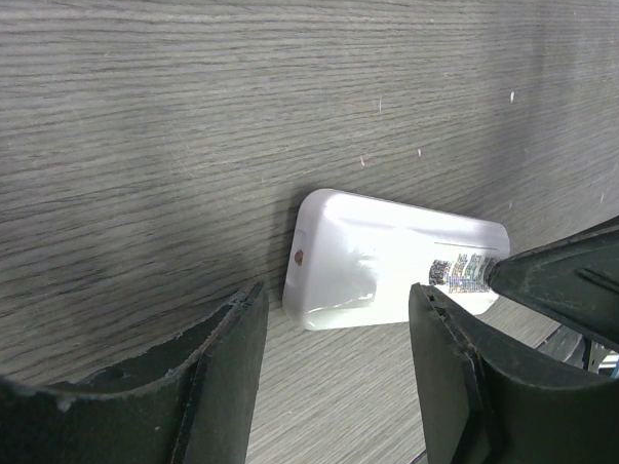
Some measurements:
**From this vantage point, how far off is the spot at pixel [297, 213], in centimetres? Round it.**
It's 16 cm away.

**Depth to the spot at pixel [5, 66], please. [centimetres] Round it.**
I'd say 10 cm.

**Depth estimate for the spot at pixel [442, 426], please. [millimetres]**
Around 99 mm.

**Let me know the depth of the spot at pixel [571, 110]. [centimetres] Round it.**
28 cm from the camera.

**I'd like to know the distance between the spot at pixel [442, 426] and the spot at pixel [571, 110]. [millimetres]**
Close to 260 mm.

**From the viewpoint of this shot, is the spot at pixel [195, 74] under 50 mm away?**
No

